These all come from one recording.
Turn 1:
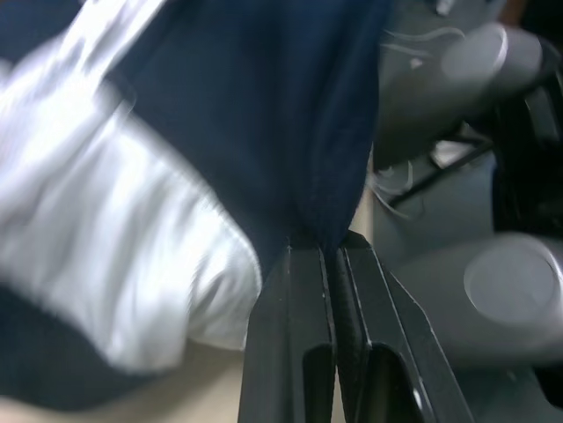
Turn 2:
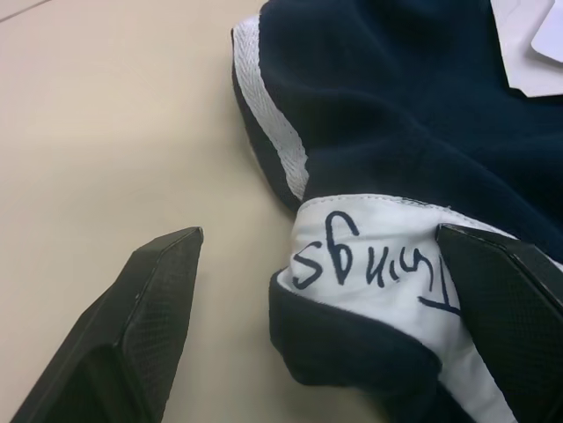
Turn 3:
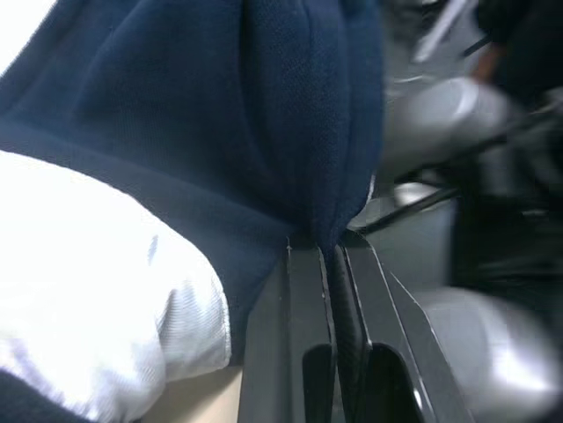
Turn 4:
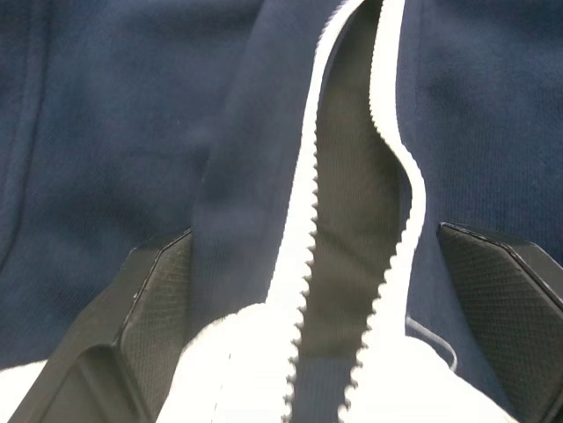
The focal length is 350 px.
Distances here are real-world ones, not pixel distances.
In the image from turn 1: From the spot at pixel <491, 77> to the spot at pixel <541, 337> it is 242mm.
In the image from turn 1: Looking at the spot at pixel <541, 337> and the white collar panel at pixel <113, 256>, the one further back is the spot at pixel <541, 337>.
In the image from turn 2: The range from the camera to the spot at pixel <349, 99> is 106mm.
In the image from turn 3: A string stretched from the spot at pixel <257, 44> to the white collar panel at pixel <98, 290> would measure 64mm.
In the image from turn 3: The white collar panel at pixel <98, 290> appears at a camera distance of 72mm.
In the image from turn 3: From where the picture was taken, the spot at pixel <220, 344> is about 88mm away.
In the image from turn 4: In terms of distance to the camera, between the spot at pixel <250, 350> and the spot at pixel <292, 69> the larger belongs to the spot at pixel <292, 69>.
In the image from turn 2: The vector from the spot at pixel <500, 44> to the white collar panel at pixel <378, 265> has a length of 126mm.
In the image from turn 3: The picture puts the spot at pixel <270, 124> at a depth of 85mm.
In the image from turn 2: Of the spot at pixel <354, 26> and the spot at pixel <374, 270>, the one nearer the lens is the spot at pixel <374, 270>.
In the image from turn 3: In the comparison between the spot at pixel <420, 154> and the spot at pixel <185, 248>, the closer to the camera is the spot at pixel <185, 248>.
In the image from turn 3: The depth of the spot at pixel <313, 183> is 81mm.
